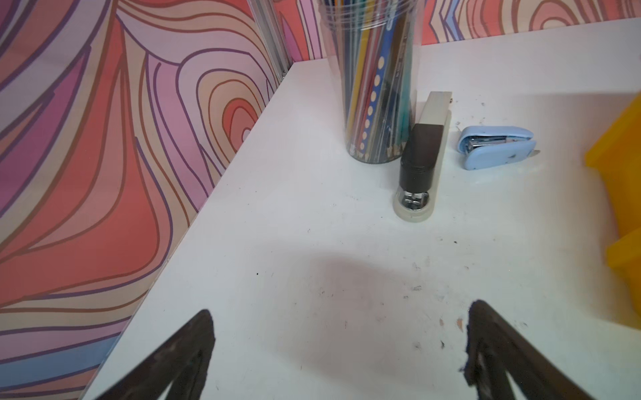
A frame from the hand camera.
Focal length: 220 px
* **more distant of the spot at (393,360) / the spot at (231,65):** the spot at (231,65)
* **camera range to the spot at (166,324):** 22.3 centimetres
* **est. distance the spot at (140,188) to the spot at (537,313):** 41.6 centimetres
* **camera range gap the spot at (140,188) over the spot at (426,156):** 10.6 centimetres
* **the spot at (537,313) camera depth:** 15.6 centimetres
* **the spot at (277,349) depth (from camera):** 18.6 centimetres
